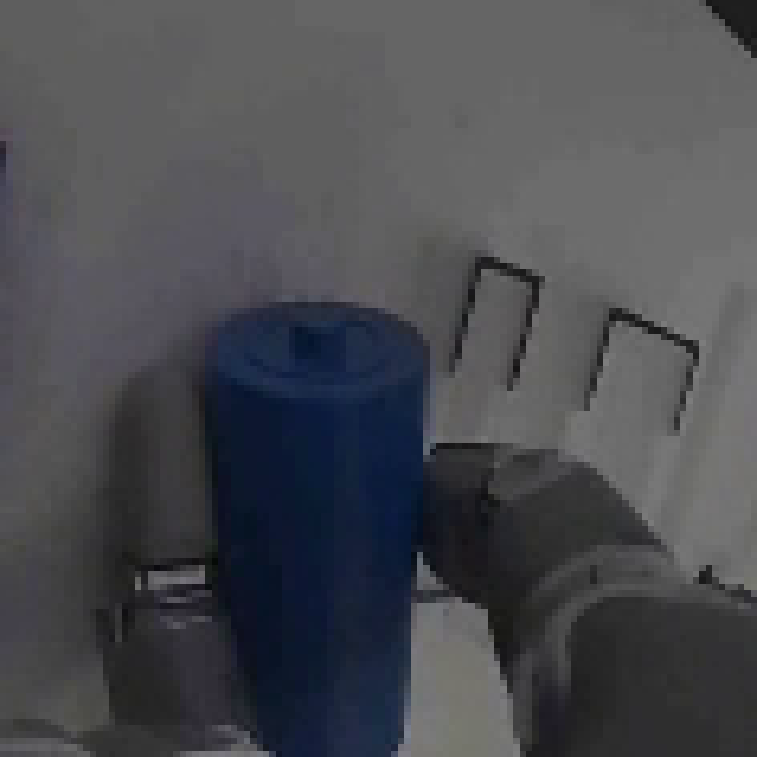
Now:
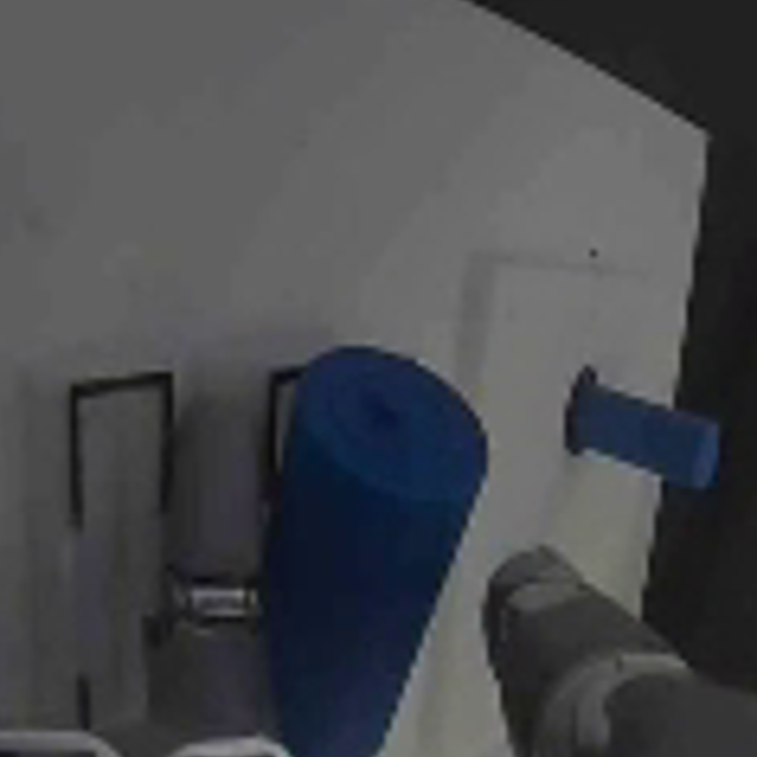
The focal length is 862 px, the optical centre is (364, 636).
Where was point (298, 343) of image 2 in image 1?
[600, 299]
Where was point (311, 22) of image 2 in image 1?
[656, 42]
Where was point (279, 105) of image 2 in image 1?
[624, 99]
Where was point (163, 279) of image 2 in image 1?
[523, 200]
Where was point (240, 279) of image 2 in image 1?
[573, 226]
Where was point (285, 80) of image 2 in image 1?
[632, 81]
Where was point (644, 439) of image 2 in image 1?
out of view
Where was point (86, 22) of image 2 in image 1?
out of view
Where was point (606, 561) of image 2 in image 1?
out of view
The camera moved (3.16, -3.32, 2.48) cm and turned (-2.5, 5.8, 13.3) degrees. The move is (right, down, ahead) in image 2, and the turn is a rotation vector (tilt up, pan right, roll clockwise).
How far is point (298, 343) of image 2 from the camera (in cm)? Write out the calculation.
Same point in image 1: (600, 299)
Lens distortion: too large to triangulate
Estimated depth ≈ 16.6 cm
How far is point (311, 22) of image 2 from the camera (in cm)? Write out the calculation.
Same point in image 1: (656, 42)
Lens distortion: too large to triangulate
Estimated depth ≈ 14.7 cm
